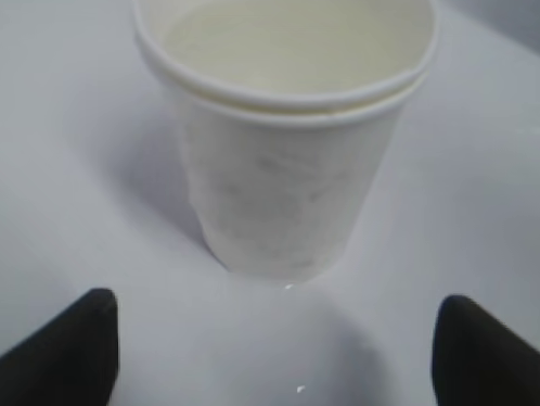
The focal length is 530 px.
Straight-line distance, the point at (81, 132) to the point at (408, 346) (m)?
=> It comes to 0.143 meters.
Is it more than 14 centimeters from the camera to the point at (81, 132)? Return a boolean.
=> True
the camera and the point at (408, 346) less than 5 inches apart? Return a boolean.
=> False
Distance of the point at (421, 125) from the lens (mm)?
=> It's 216 millimeters away.
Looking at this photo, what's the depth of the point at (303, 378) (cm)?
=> 14.5 centimeters, roughly.
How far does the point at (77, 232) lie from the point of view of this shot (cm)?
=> Approximately 17.6 centimeters.
